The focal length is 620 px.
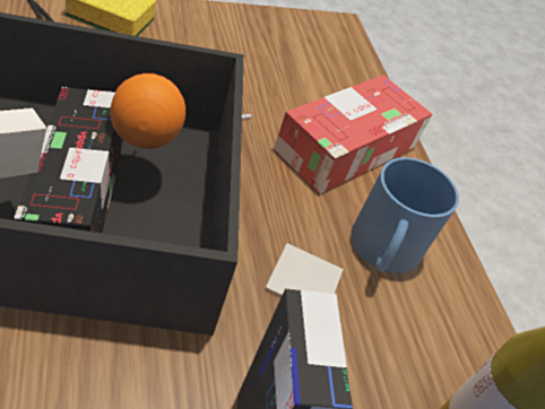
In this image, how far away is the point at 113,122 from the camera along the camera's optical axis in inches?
24.70

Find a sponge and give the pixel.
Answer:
[110,6]

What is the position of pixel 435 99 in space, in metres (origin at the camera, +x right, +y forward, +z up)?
(0.649, 2.548, 0.420)

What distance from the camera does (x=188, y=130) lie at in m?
0.786

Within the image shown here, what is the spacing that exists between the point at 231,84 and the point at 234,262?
280 millimetres

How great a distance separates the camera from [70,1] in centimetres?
87.2

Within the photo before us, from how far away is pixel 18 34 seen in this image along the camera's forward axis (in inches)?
26.81

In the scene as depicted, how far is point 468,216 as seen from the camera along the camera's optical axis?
2.132m

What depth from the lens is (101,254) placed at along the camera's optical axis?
1.679 ft

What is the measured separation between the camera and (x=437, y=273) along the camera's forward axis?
2.396ft

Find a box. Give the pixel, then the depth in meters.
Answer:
(351, 132), 0.761 meters

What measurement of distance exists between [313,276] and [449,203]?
16.4cm

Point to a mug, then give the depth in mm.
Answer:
(400, 220), 653 mm

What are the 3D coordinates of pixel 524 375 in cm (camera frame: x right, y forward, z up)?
(18.3, 48.6, -12.4)

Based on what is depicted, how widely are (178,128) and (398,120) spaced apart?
30.4 centimetres

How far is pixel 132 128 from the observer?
61.6cm
